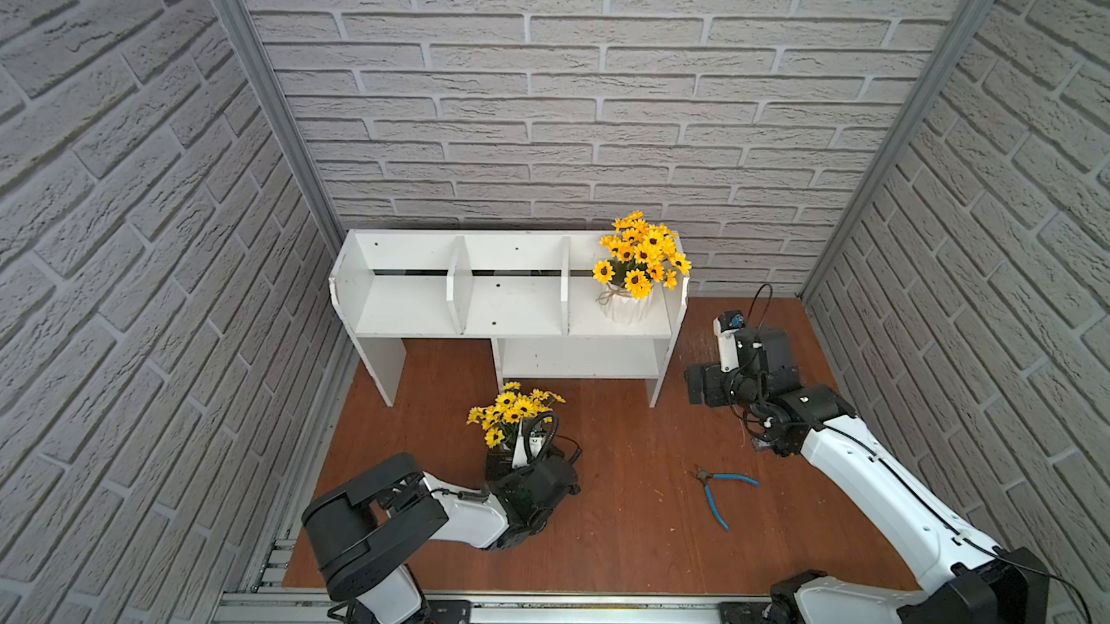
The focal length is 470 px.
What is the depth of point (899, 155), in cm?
93.1
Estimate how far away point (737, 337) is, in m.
0.64
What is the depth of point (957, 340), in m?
0.80
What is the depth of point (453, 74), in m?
0.86
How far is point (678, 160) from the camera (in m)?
1.00
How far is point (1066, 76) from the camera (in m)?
0.62
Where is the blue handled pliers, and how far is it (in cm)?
(705, 478), 91.7 cm
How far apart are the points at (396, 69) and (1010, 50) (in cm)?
98.9
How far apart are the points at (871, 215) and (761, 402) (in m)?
0.69
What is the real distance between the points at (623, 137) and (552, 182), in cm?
17.9
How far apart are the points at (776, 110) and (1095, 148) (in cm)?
45.6
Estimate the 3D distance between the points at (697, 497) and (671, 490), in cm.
4.9
